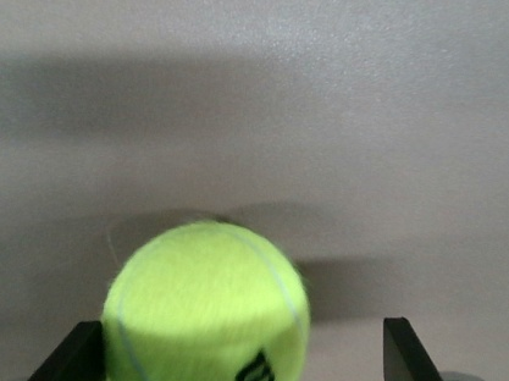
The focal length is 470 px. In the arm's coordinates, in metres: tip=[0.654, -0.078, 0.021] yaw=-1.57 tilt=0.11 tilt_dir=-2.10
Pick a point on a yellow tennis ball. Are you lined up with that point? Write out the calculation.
Yellow tennis ball: at (206, 331)
Going straight down, the gripper lands at: (245, 330)
Error right in the image ≈ -0.012 m
Error up in the image ≈ 0.016 m
Image right, in the arm's axes = (cos(yaw), sin(yaw)) = (cos(-1.57), sin(-1.57)) = (0.001, -1.000)
Image up, in the arm's axes = (-sin(yaw), cos(yaw)) = (1.000, 0.001)
Move = error right × image right + error up × image up = -0.012 × (0.001, -1.000) + 0.016 × (1.000, 0.001) = (0.016, 0.012) m
Target = tip + move = (0.654, -0.078) + (0.016, 0.012) = (0.670, -0.066) m
Length of the move = √(0.016² + 0.012²) = 0.02000 m
Lined up (within 0.02 m)? 0.02000 ≥ 0.02, so no
